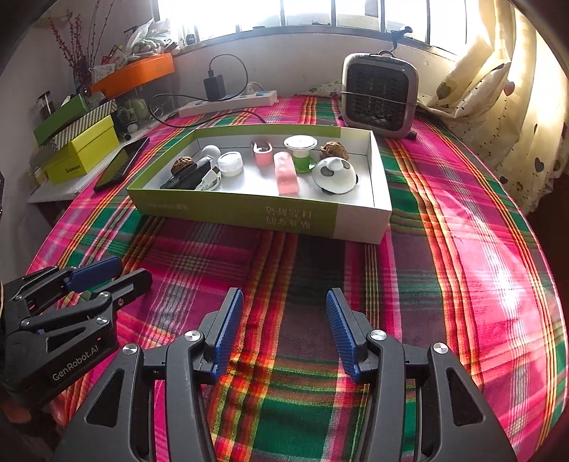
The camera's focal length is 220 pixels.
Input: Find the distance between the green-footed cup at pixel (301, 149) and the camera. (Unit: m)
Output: 0.200 meters.
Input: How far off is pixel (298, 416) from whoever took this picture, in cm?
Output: 8.6 centimeters.
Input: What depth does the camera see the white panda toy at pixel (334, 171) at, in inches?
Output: 7.5 inches.
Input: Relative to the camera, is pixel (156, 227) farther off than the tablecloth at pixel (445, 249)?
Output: Yes.
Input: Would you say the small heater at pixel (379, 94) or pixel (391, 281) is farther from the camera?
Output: The small heater at pixel (379, 94).
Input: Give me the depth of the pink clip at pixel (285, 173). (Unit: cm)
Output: 18.7 centimeters.
